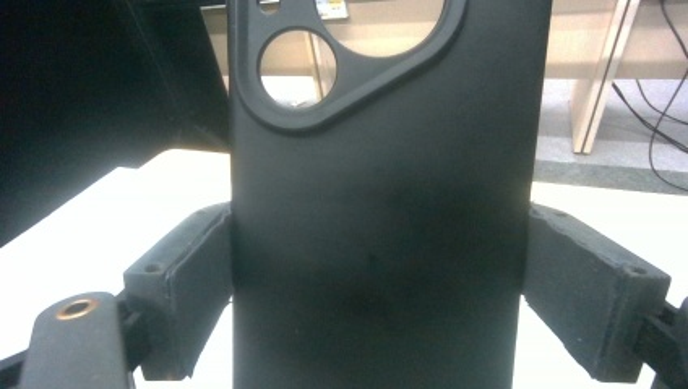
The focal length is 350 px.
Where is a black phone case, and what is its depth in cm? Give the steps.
Pixel: (383, 174)
Edges: (232, 194), (528, 194)
Apparent size = 528 - 232 = 296 px
Actual size ≈ 6.8 cm
Depth = focal length * actual size / apparent size = 350 * 6.8 / 296 = 8.0 cm
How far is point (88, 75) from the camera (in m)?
1.153
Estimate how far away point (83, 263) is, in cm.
40.5
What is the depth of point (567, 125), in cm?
171.5
